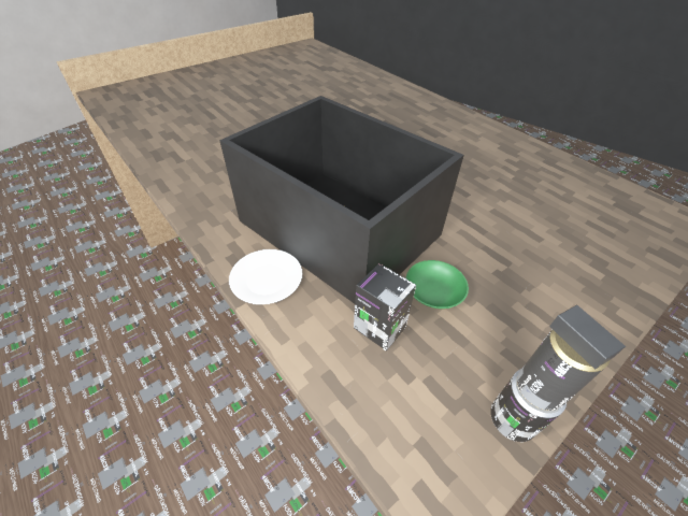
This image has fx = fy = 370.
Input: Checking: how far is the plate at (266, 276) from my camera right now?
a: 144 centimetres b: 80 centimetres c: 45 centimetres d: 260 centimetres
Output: b
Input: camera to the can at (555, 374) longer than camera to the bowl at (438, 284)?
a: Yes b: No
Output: b
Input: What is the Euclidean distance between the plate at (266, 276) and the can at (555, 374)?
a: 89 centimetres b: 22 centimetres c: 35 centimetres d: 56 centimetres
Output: d
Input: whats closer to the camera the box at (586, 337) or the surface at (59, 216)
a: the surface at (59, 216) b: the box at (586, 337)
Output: b
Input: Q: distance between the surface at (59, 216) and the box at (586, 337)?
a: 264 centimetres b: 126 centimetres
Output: a
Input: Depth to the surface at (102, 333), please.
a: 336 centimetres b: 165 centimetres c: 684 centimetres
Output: b
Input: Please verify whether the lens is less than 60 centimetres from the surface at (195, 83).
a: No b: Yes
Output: a
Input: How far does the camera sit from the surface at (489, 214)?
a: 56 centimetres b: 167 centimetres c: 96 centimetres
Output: c
